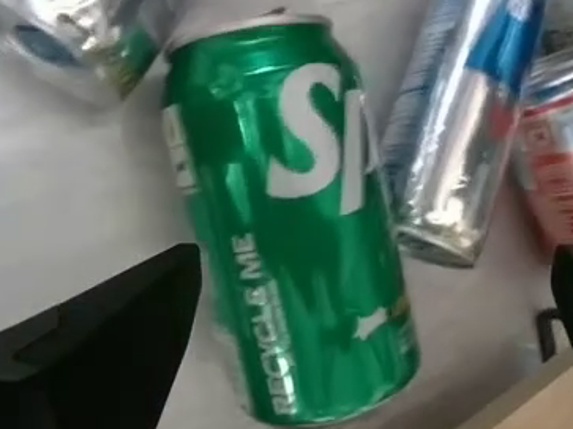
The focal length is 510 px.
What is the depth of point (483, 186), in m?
0.192
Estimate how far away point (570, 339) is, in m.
0.099
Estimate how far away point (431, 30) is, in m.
0.216
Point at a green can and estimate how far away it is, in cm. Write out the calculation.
Position in the image: (289, 287)
Edge pixels: (239, 27), (351, 417)
Span in pixels = sqrt((351 - 239)^2 + (417 - 27)^2) = 406 px
Physical span: about 11.2 cm
Depth = focal length * physical span / span in pixels = 510 * 11.2 / 406 = 14.1 cm
